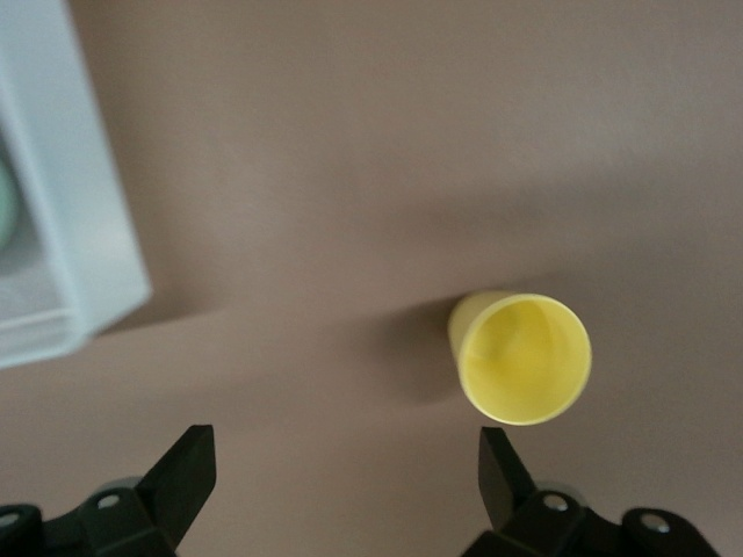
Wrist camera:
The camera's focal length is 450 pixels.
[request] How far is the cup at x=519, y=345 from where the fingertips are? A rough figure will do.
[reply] Approx. 0.20 m.
